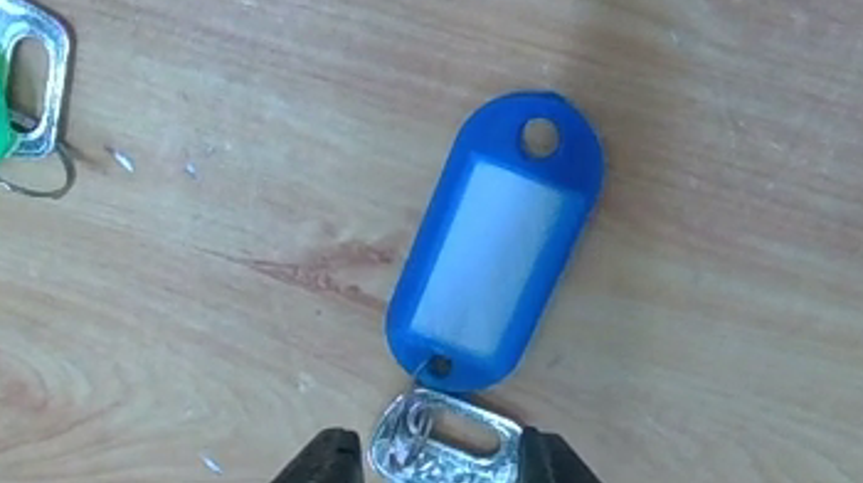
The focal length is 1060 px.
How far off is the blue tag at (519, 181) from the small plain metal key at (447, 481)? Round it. 5 centimeters
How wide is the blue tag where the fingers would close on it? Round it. 2 centimeters
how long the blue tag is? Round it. 5 centimeters
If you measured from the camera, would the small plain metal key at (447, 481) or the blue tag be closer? The blue tag
